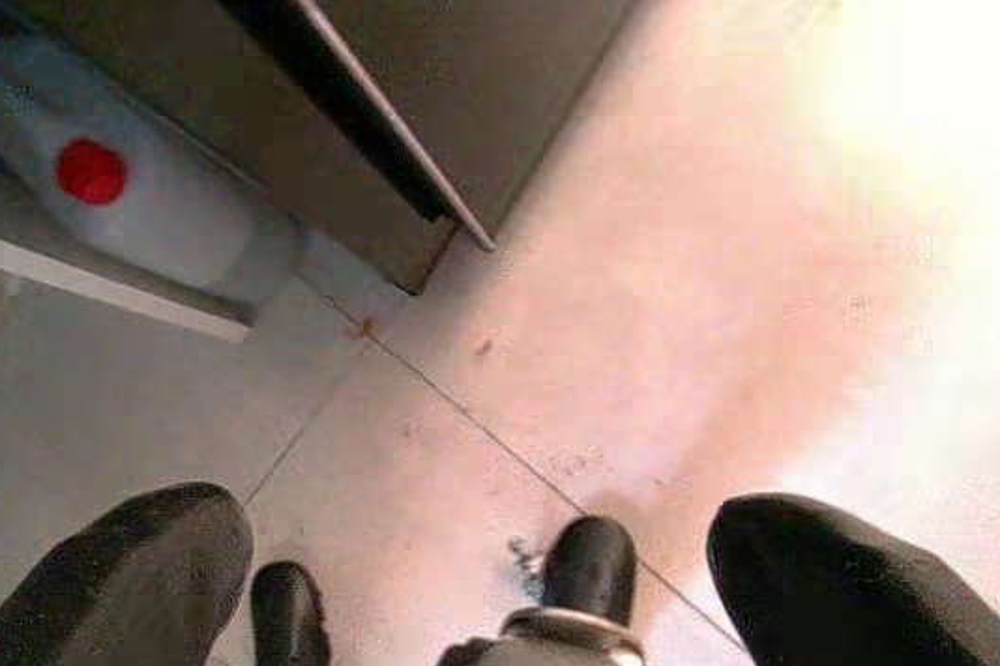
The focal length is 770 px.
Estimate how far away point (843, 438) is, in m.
0.55
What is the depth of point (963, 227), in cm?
53.0
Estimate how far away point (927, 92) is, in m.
0.54
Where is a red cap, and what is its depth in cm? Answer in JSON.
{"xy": [92, 173], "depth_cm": 48.2}
